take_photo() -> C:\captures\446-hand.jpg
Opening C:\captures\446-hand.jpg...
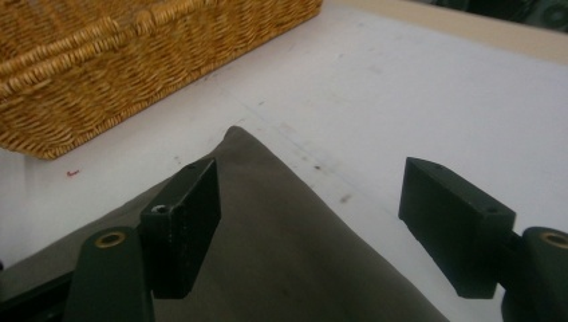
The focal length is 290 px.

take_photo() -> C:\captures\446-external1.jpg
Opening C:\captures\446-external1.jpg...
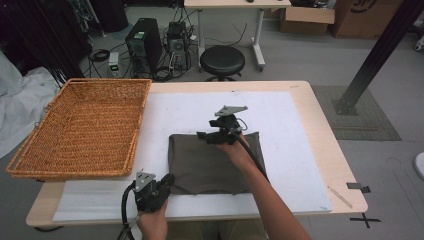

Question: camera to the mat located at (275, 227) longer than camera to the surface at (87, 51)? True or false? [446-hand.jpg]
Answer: false

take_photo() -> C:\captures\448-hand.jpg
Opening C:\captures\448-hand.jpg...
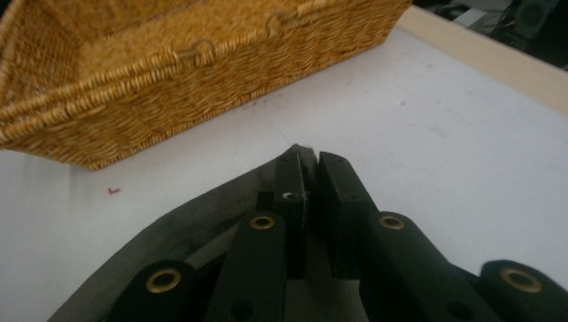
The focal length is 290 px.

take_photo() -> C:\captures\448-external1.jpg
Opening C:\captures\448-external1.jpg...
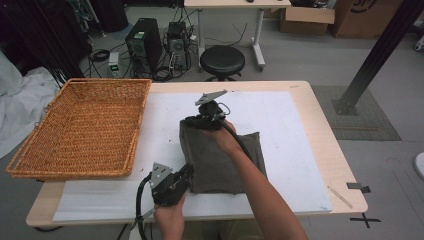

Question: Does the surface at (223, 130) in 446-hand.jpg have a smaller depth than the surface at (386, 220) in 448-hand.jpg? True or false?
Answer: false

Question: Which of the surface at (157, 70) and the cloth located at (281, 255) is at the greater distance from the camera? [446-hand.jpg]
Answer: surface at (157, 70)

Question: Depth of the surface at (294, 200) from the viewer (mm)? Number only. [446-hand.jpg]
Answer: 188

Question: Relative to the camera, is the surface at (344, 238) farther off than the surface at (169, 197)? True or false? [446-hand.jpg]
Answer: true

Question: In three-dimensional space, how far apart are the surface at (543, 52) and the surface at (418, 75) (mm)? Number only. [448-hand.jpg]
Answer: 1273

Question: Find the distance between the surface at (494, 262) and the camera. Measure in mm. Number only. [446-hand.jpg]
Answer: 70

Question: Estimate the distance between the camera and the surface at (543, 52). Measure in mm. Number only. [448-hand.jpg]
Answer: 1144

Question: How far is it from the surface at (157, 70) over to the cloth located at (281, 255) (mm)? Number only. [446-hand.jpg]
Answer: 210

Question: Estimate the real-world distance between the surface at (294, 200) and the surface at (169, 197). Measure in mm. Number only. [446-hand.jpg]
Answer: 120

